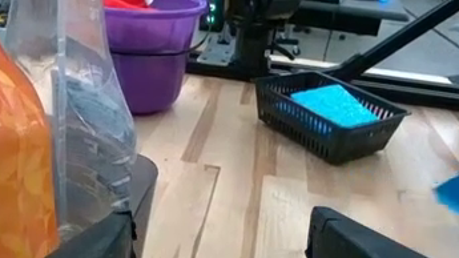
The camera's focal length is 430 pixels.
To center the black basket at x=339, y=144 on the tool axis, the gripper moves 0.151 m to the right and 0.093 m down.
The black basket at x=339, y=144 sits 0.379 m from the gripper's fingertips.
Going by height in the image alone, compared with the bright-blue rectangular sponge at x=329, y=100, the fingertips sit lower.
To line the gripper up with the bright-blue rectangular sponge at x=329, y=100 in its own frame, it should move 0.161 m to the right and 0.065 m down.
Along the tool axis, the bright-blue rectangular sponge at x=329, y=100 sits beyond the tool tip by 0.413 m.
